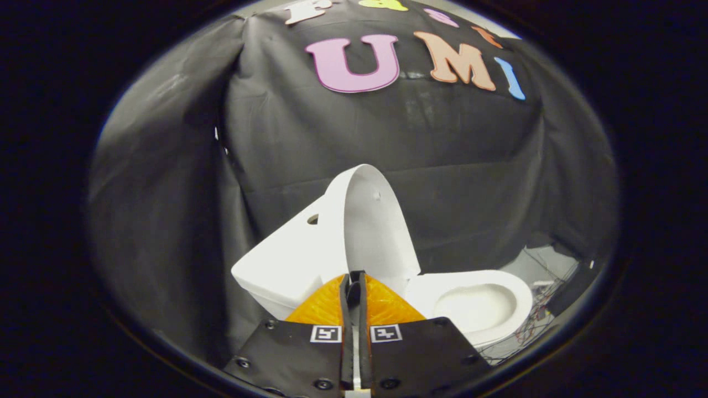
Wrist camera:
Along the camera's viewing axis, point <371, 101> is 0.484 m out.
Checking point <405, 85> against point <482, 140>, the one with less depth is point <405, 85>.
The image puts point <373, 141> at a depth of 0.543 m.
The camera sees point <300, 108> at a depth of 0.483 m.
